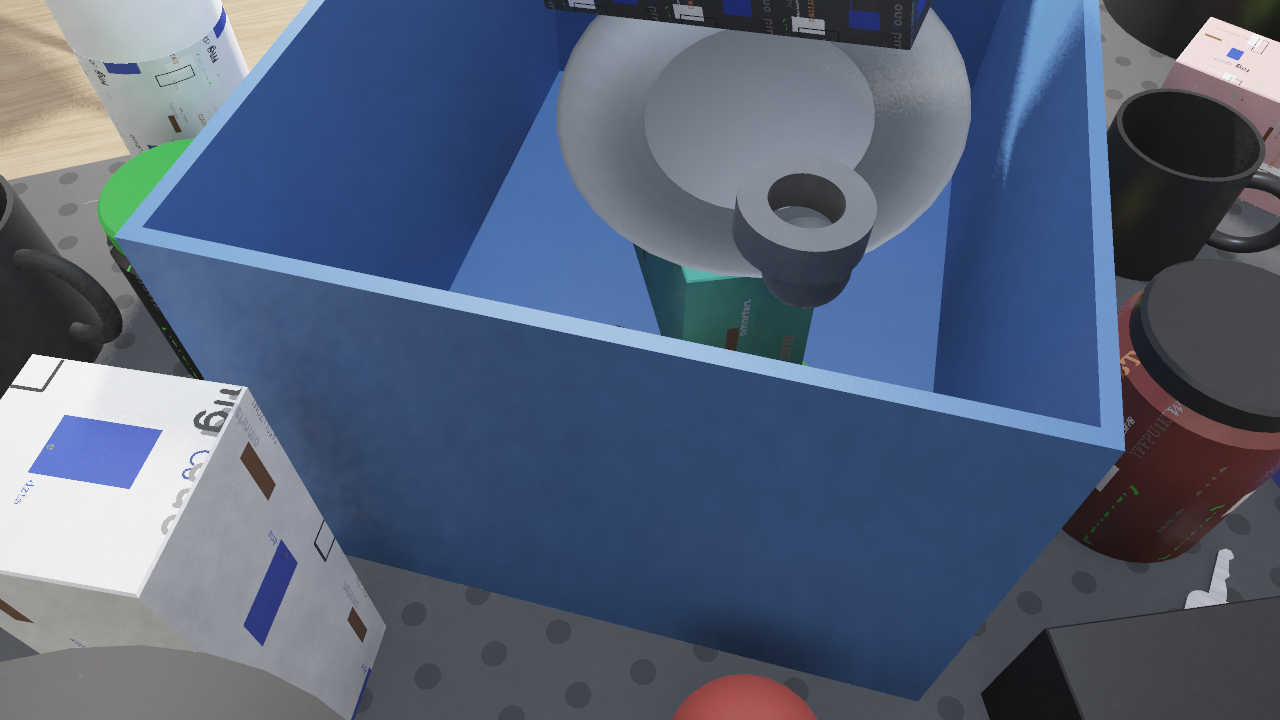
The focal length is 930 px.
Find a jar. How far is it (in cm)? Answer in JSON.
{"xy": [1189, 410], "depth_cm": 37.5}
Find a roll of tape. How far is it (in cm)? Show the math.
Location: (795, 244)
Endpoints: (735, 205), (870, 232)
Apparent size = √((870 − 735)² + (232 − 205)²) = 138 px
True size ≈ 5.5 cm
Distance from the camera = focal length × true size / apparent size = 930 × 5.5 / 138 = 37.1 cm
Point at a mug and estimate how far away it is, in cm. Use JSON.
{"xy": [45, 298], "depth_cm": 48.7}
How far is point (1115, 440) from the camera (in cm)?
24.7
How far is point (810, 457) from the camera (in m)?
0.286
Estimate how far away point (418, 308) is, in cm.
27.6
